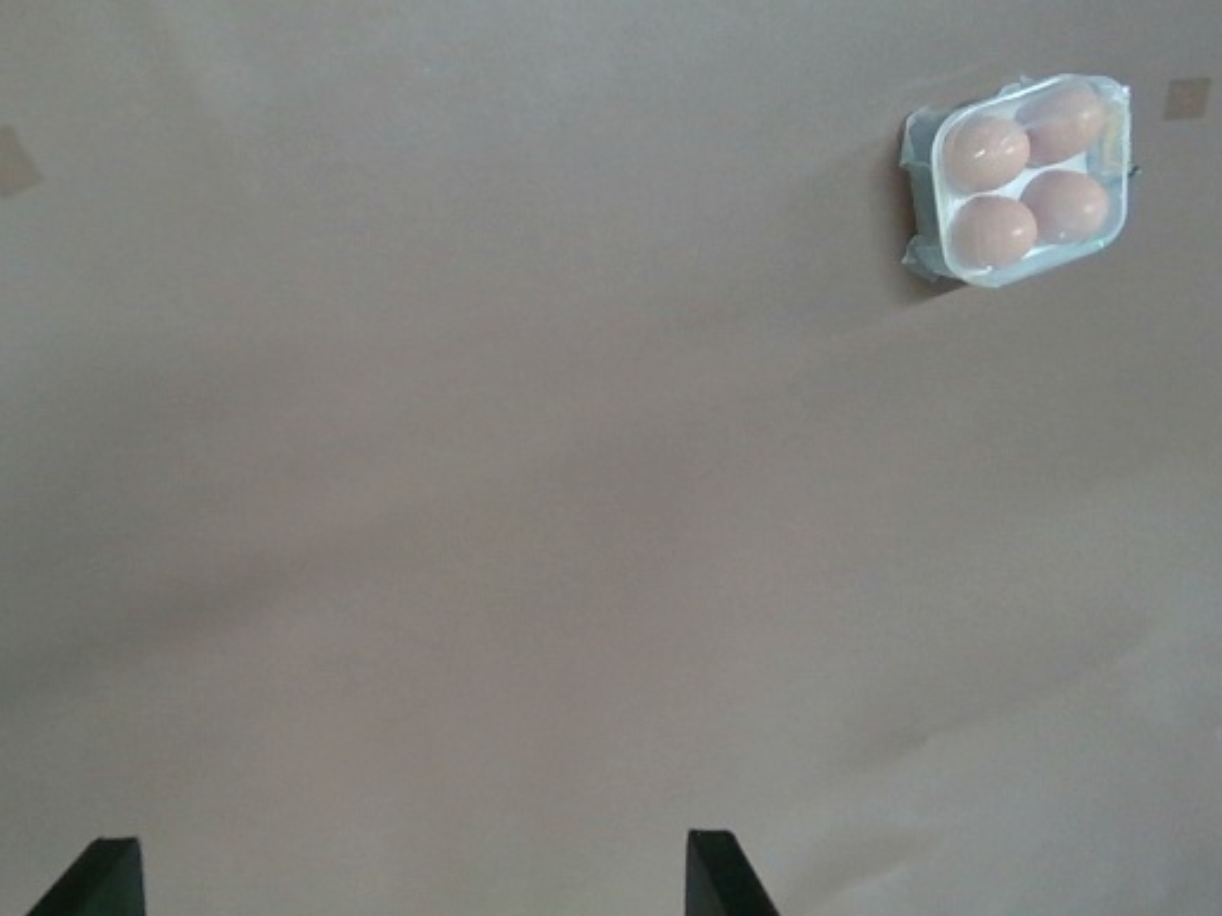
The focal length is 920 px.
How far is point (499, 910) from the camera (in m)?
0.67
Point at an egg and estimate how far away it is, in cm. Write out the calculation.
Position in the image: (983, 148)
Edge pixels: (943, 153), (1028, 153)
Span in pixels = 1028 - 943 = 85 px
Real span ≈ 4.4 cm
Depth = focal length · real span / span in pixels = 920 · 4.4 / 85 = 47.6 cm
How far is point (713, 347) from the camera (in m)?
0.56
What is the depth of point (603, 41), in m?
0.49
